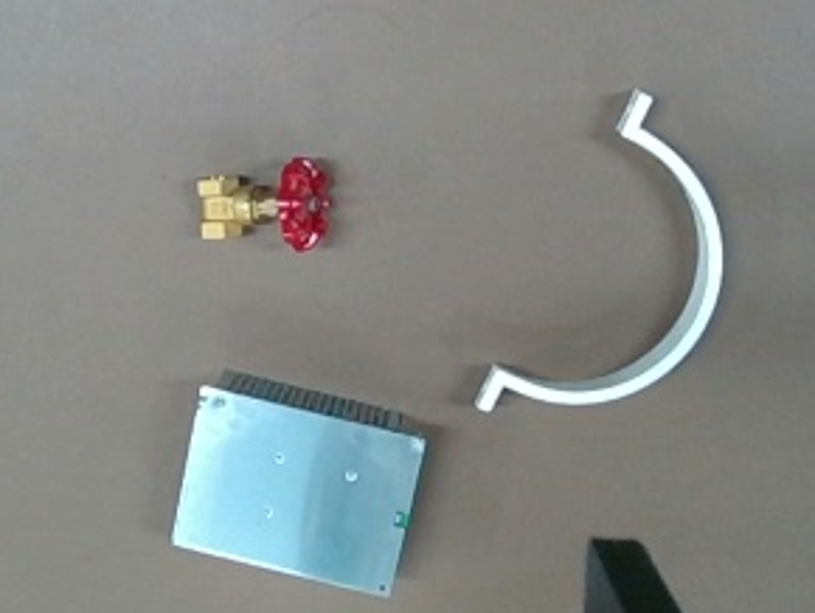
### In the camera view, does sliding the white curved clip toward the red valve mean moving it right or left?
left

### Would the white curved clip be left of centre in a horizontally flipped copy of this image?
yes

